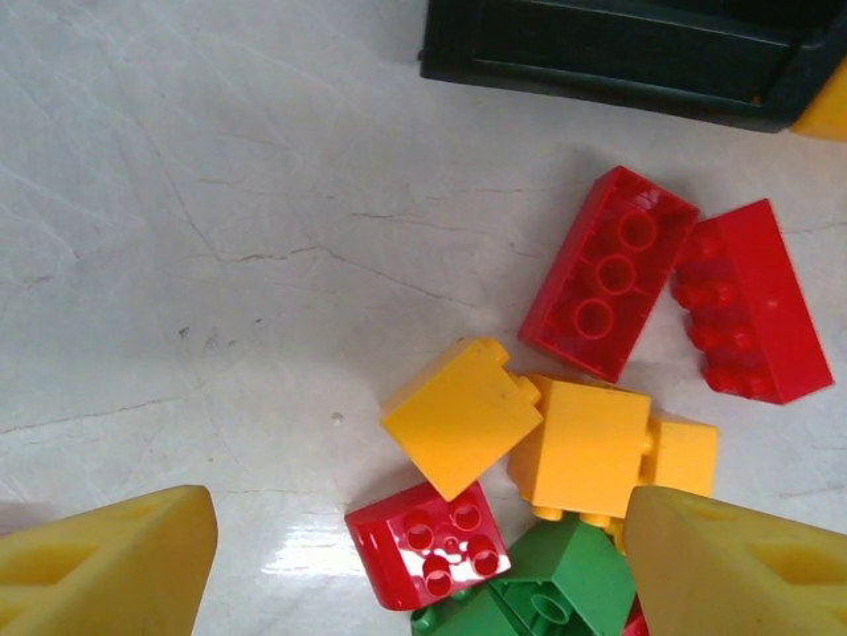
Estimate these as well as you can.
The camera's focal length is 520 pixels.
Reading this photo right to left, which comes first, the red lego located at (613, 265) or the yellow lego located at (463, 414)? The red lego.
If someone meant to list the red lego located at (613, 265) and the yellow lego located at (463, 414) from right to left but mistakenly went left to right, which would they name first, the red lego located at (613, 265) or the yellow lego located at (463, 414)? The yellow lego.
